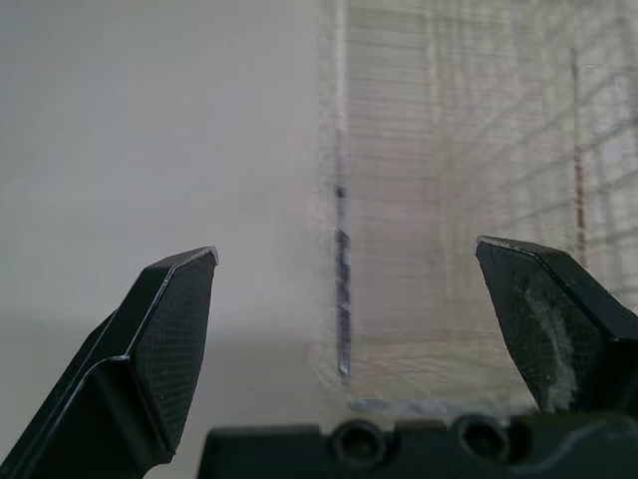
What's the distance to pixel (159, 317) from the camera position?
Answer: 6.7 cm.
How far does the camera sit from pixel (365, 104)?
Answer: 22.9 cm.
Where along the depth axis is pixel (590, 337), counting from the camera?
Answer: 6.1 cm.
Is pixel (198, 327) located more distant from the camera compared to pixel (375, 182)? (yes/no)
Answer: No.
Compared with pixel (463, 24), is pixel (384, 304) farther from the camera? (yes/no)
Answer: No.
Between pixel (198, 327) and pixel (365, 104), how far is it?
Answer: 18.1 cm.
